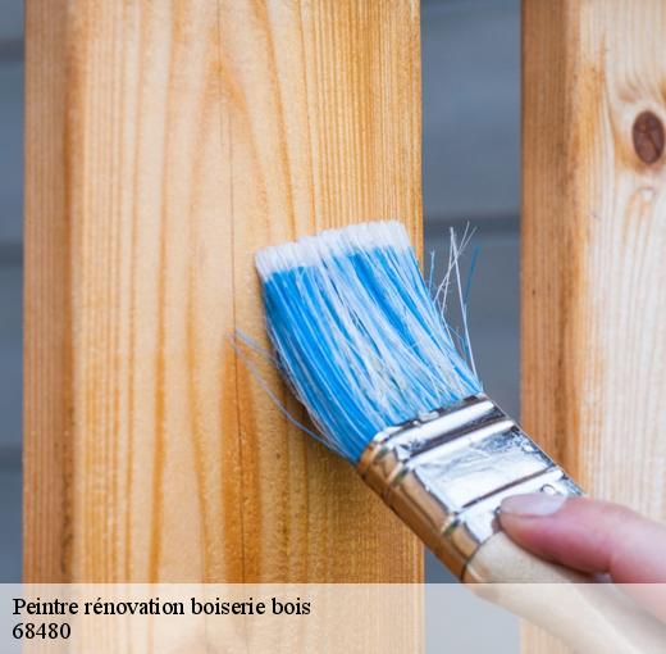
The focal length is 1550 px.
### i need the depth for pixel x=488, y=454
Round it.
43 centimetres from the camera.

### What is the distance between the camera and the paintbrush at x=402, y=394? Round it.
Roughly 45 centimetres from the viewpoint.

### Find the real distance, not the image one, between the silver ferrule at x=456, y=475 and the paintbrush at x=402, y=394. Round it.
It comes to 3 centimetres.

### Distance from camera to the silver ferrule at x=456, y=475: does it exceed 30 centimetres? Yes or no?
yes

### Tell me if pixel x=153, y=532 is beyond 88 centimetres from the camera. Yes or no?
no

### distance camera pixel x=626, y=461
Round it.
Maybe 48 centimetres.

